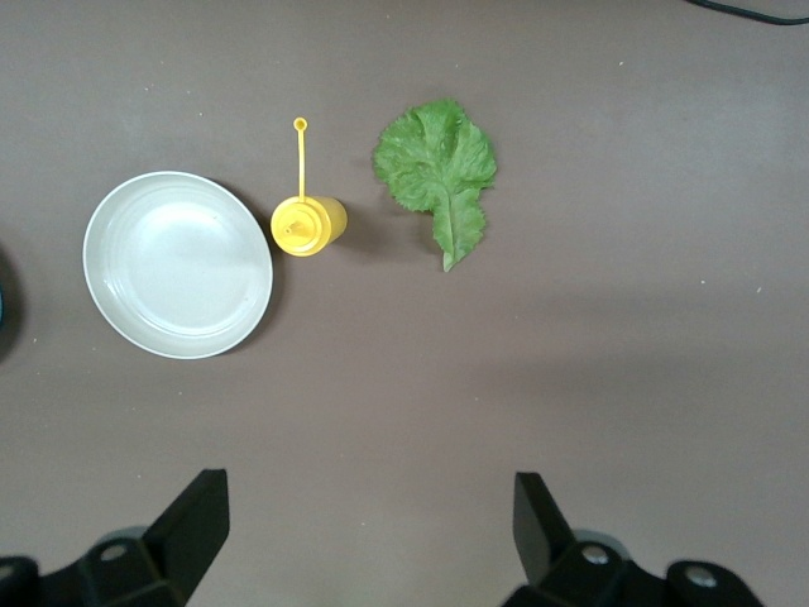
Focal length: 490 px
### Cutting the print down the middle and keeping only the right piece, would you still have most of the plate @ 178,264?
No

### Should the camera pan left to bring the plate @ 178,264 to the centre of the shot?
Yes

